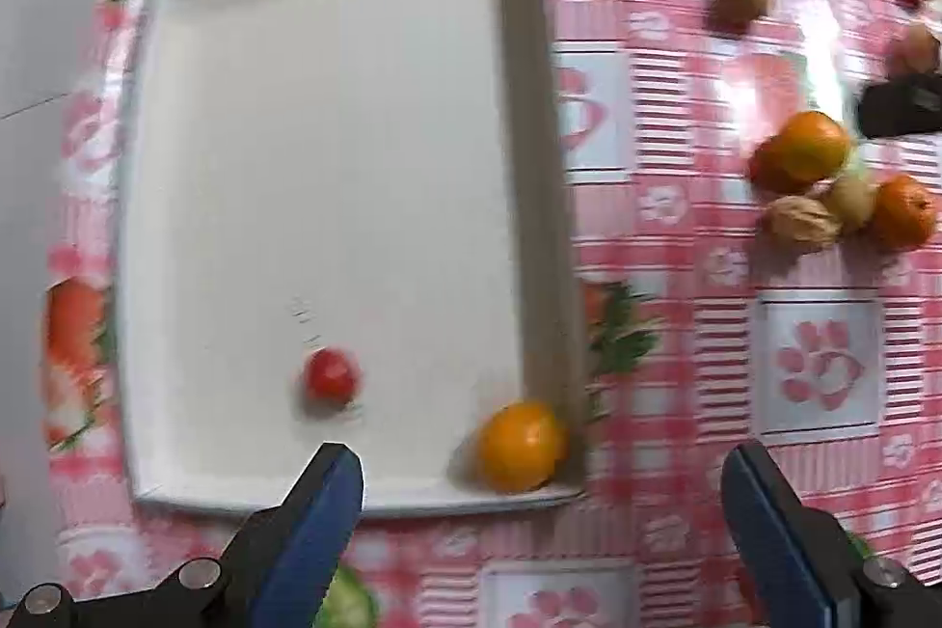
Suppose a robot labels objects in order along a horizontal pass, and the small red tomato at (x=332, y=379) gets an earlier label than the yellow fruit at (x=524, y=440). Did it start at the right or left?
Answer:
left
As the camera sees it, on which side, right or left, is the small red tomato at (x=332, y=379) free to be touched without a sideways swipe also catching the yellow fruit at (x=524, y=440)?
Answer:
left
